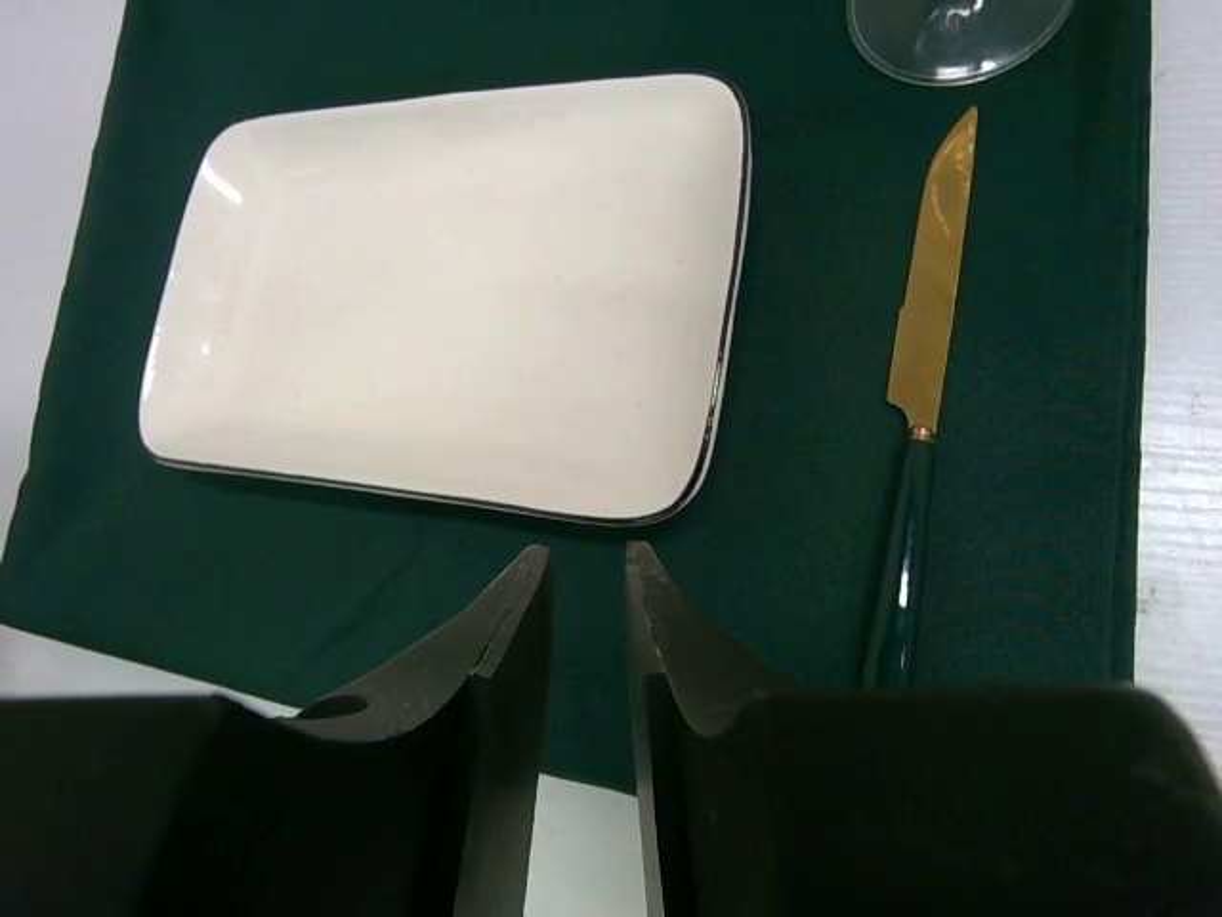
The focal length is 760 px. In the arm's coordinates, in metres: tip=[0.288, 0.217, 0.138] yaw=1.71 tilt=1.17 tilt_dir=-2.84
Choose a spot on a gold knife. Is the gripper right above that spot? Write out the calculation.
Gold knife: pixel (930, 268)
Going straight down, the gripper lands at: (715, 602)
Error right in the image ~ 0.076 m
Error up in the image ~ 0.101 m
Image right, in the arm's axes = (cos(yaw), sin(yaw)) = (cos(1.71), sin(1.71)) = (-0.139, 0.990)
Image up, in the arm's axes = (-sin(yaw), cos(yaw)) = (-0.990, -0.139)
Move = error right * image right + error up * image up = 0.076 * (-0.139, 0.990) + 0.101 * (-0.990, -0.139) = (-0.111, 0.061) m
New position = tip + move = (0.288, 0.217) + (-0.111, 0.061) = (0.177, 0.278) m
Distance to move = sqrt((-0.111)**2 + 0.061**2) = 0.127 m
Lined up (within 0.02 m)? 0.127 >= 0.02, so no
